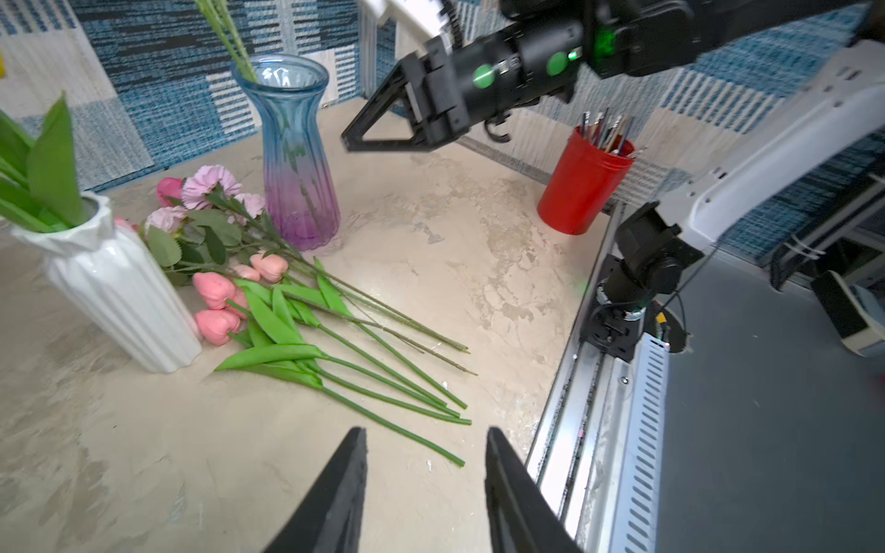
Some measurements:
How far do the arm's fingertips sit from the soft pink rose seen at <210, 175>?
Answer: About 45.0 cm.
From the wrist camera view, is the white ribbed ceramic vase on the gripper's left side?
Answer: Yes.
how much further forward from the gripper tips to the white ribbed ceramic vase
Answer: About 14.3 cm.
